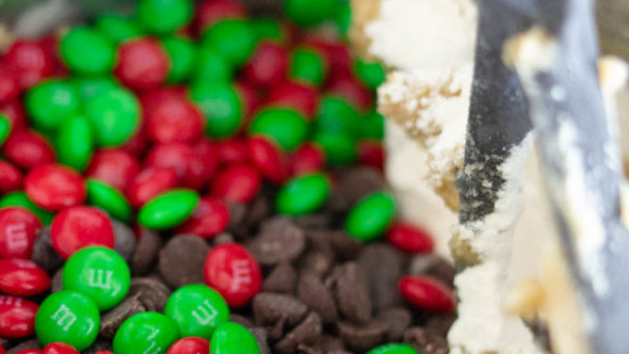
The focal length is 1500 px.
**Question:** Let me know the depth of the spot at pixel column 303, row 22. Measure in centimetres. Round it. Just the number.
**Answer:** 40

**Question:** Let me know the depth of the red m&m candy @ column 232, row 273. Measure in centimetres. Round it. Just the number.
**Answer:** 33

**Question:** Let me know the depth of the spot at pixel column 76, row 258. Measure in centimetres. Round it. Just the number.
**Answer:** 32

**Question:** Let me know the depth of the spot at pixel column 513, row 327. Measure in centimetres. Round it. Just the number.
**Answer:** 32

